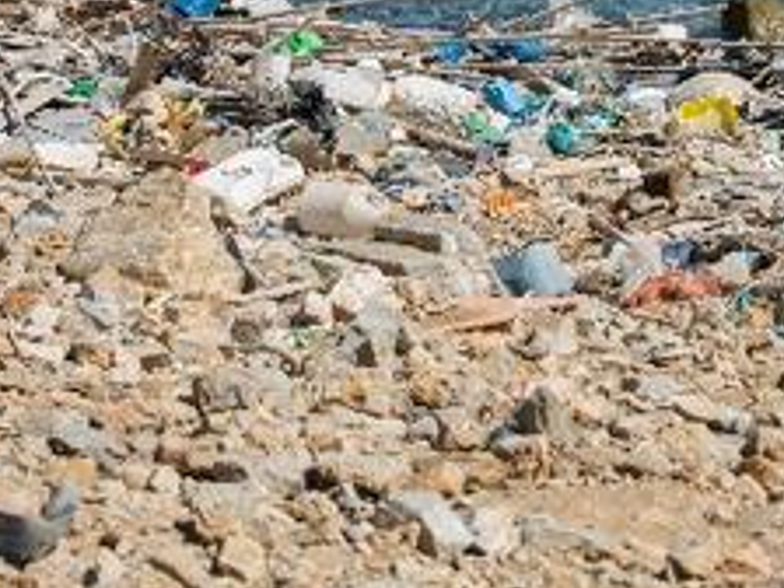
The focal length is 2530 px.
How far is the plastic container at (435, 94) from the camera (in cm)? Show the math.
Edge pixels: (391, 82), (476, 109)
Actual size ≈ 37.0 cm
Size in pixels = √((476 − 391)² + (109 − 82)²) = 89 px
Depth = focal length × actual size ÷ size in pixels = 2530 × 37.0 ÷ 89 = 1051.8 cm
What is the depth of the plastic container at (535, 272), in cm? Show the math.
Edge pixels: (494, 269), (572, 269)
Actual size ≈ 25.8 cm
Size in pixels = 572 − 494 = 78 px
Depth = focal length × actual size ÷ size in pixels = 2530 × 25.8 ÷ 78 = 836.8 cm
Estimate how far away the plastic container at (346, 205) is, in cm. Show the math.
Edge pixels: (292, 211), (388, 211)
Actual size ≈ 33.0 cm
Size in pixels = 388 − 292 = 96 px
Depth = focal length × actual size ÷ size in pixels = 2530 × 33.0 ÷ 96 = 869.7 cm
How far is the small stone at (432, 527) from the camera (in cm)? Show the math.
Edge pixels: (408, 491), (458, 557)
Actual size ≈ 20.8 cm
Size in pixels = √((458 − 408)² + (557 − 491)²) = 83 px
Depth = focal length × actual size ÷ size in pixels = 2530 × 20.8 ÷ 83 = 634.0 cm
